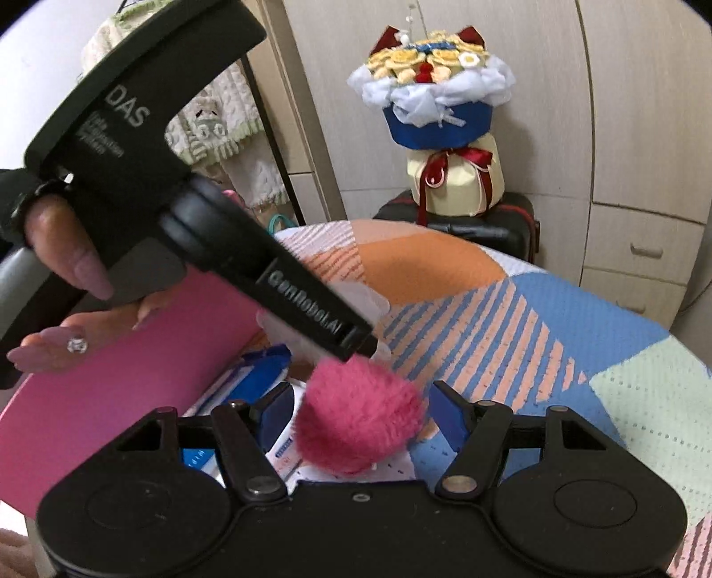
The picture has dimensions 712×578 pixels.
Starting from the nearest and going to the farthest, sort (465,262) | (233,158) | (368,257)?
(465,262) < (368,257) < (233,158)

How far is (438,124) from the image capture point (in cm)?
46.6

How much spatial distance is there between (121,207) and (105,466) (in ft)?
0.221

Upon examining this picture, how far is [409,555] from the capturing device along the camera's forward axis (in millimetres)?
39

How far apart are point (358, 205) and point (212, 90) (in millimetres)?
634

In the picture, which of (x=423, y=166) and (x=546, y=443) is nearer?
(x=546, y=443)

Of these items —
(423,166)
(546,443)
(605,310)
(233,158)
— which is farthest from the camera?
(233,158)

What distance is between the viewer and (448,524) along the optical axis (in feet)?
0.149

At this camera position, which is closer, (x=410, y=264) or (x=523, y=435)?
(x=523, y=435)

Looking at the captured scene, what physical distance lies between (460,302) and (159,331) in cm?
22.2

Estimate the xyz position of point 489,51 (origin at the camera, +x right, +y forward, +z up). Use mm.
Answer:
(278, 504, 566)

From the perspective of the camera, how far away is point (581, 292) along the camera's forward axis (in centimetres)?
23.5

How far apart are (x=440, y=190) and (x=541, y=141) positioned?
301mm

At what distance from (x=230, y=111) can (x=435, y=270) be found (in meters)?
0.962

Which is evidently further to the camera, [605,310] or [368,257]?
[368,257]

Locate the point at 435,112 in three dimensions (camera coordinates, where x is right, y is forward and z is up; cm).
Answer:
(11.8, 43.8, 31.5)

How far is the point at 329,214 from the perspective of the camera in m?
1.212

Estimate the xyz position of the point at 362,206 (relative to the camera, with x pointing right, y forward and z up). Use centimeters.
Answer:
(0.9, 96.1, 32.6)

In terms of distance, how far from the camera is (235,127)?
89.3 cm

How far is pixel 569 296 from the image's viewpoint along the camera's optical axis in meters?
0.233

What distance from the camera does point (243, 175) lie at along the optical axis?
3.565ft

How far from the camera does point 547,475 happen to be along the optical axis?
0.174 ft

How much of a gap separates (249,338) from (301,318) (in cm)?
18.0
